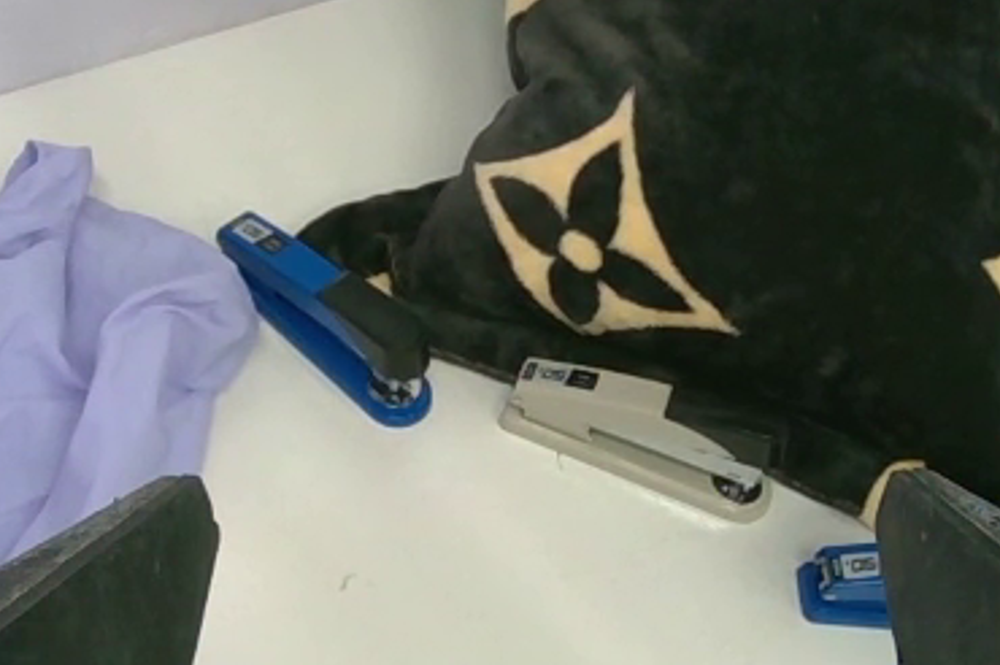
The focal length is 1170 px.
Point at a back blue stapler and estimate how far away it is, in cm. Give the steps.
Position in the image: (336, 317)
Endpoints: (232, 221), (431, 400)
Size in the image = √((431 − 232)² + (400 − 221)²) = 268 px
Actual size ≈ 14.8 cm
Distance = focal length × actual size ÷ size in the image = 1170 × 14.8 ÷ 268 = 64.6 cm
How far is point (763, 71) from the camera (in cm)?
57.6
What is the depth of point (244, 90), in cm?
76.2
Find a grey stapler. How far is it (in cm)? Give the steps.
Position in the image: (655, 436)
Endpoints: (514, 388), (767, 475)
Size in the image = √((767 − 514)² + (475 − 388)²) = 268 px
Actual size ≈ 14.2 cm
Distance = focal length × actual size ÷ size in the image = 1170 × 14.2 ÷ 268 = 62.0 cm
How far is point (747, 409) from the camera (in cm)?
61.3
